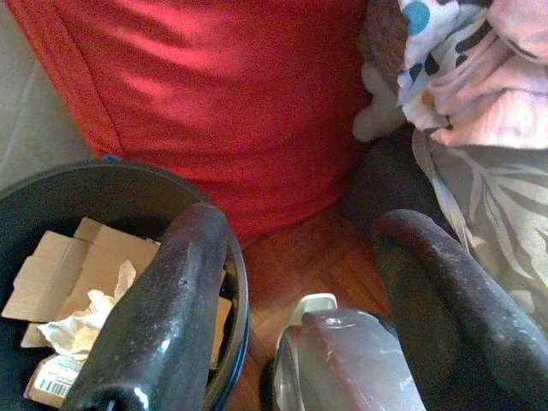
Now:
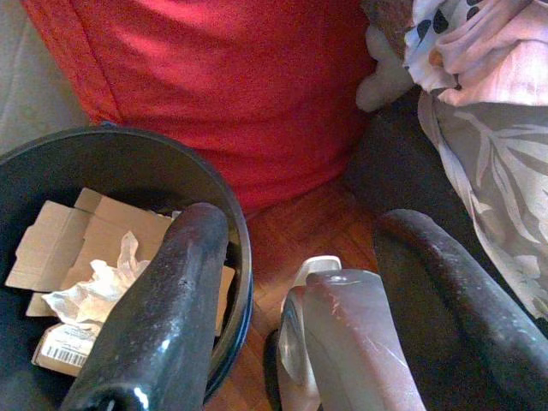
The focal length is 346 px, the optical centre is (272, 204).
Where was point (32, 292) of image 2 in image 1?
[28, 322]
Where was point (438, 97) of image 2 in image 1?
[431, 136]
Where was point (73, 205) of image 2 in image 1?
[72, 235]
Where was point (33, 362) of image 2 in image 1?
[26, 396]
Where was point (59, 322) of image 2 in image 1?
[53, 353]
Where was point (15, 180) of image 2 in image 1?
[17, 211]
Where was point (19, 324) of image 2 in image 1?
[13, 356]
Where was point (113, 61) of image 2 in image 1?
[116, 100]
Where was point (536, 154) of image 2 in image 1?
[527, 193]
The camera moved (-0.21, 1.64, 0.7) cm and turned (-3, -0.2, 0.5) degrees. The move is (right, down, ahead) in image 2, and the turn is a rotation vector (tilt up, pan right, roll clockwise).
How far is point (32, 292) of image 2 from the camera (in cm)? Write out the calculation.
Match in image 1: (28, 322)
Lens distortion: small
Without the rotation = (28, 322) rotated by (3, 0.2, -0.5) degrees = (35, 304)
Shift in y = 304 - 292 = 12 px
Pixels from centre = 304 - 204 = 100 px
Depth = (focal length · move down - pixels from centre · move ahead) / shift = (346 · 1.64 - 100 · 0.7) / 12 = (567.44 - 70) / 12 = 497.44 / 12 = 41.5 cm
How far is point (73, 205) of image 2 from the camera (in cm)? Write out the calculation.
Match in image 1: (72, 235)
Lens distortion: small
Without the rotation = (72, 235) rotated by (3, 0.2, -0.5) degrees = (74, 218)
Shift in y = 218 - 205 = 13 px
Pixels from centre = 218 - 204 = 14 px
Depth = (focal length · move down - pixels from centre · move ahead) / shift = (346 · 1.64 - 14 · 0.7) / 13 = (567.44 - 9.8) / 13 = 557.64 / 13 = 42.9 cm
